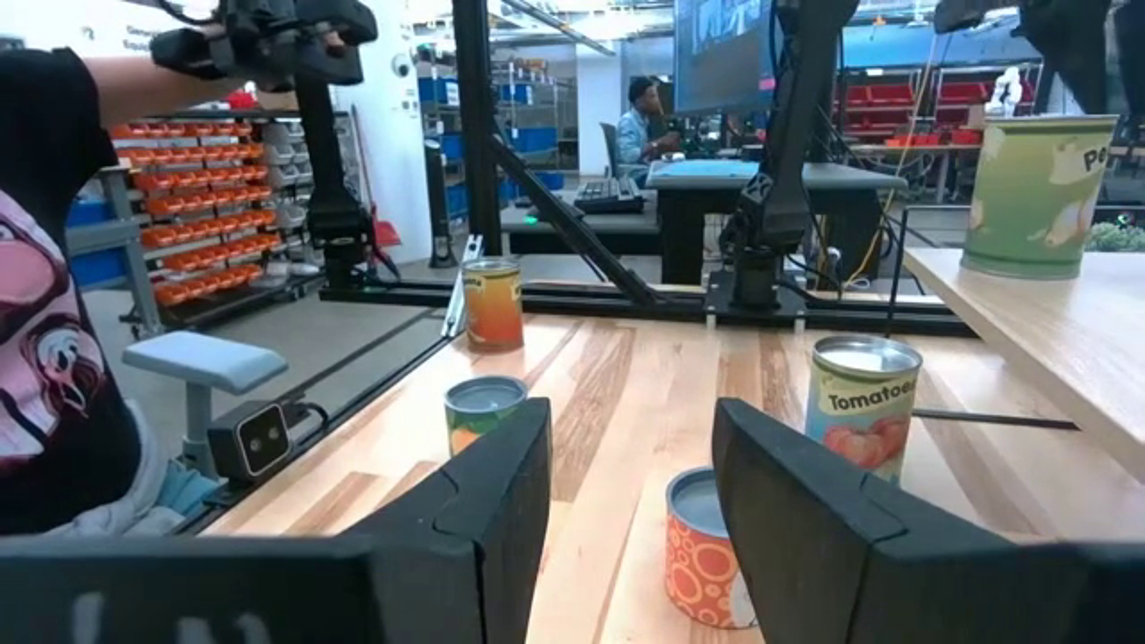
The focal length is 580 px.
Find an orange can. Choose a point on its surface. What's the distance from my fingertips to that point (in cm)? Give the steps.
Where the fingertips would meet: pixel (636, 427), depth ≈ 10.9 cm
Orange can: pixel (491, 276), depth ≈ 64.7 cm
Ahead = object depth − fingertip depth = 64.7 − 10.9 = 53.8 cm
Right of the fingertips ≈ -11.0 cm
Down from the fingertips ≈ -7.6 cm
Total distance = √(ahead² + right² + down²) = √(53.8² + (-11.0)² + (-7.6)²) = 55.4 cm
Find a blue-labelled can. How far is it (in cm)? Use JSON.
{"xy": [865, 367], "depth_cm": 36.8}
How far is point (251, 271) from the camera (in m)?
3.640
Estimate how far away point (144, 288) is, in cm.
302.9
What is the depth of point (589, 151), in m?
4.385
